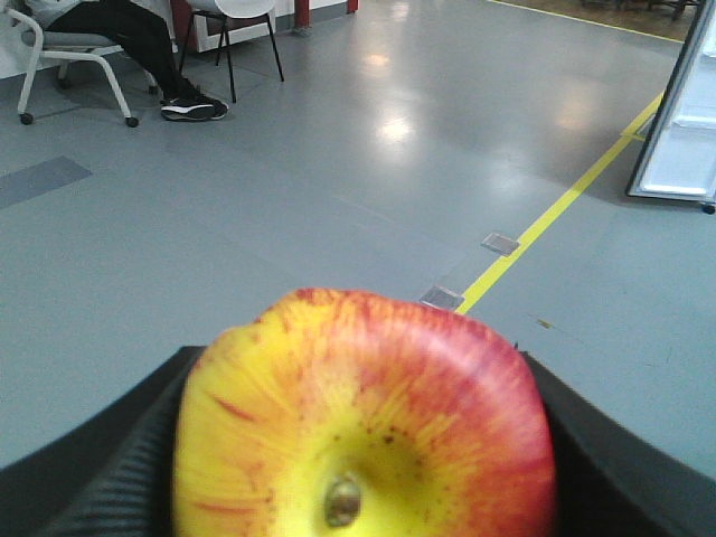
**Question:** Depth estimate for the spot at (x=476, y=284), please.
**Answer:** 1.91 metres

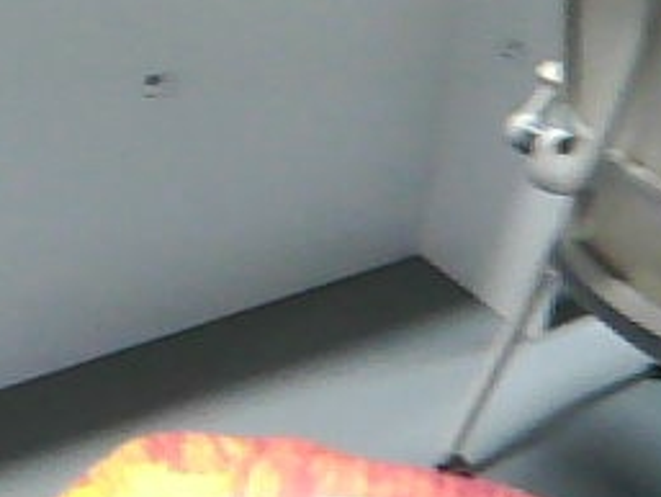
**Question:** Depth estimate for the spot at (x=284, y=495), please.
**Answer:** 0.09 metres

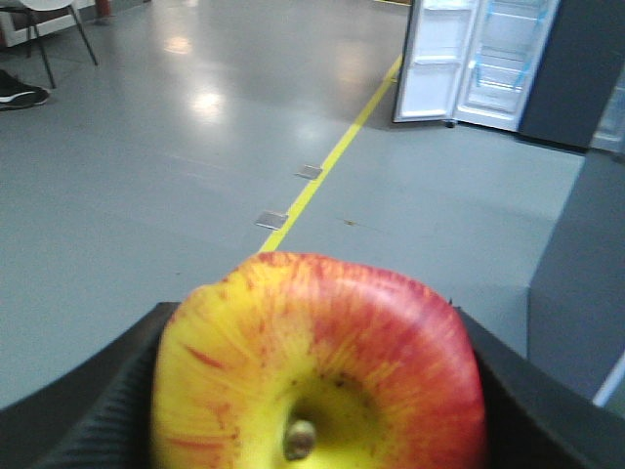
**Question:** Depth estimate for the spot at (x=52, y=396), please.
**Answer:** 0.08 metres

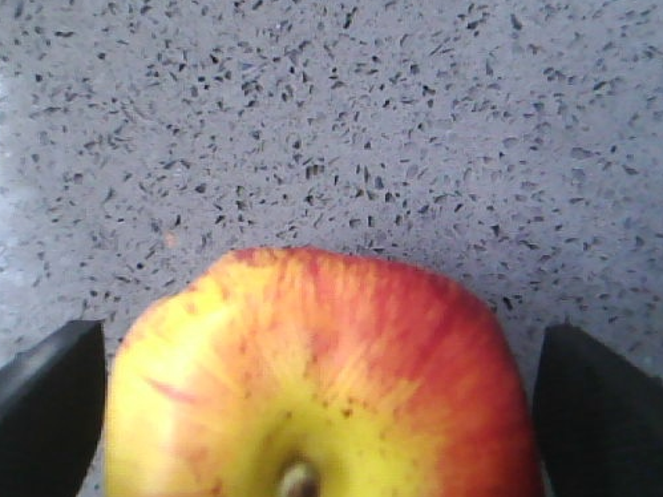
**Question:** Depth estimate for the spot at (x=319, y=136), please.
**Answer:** 0.16 metres

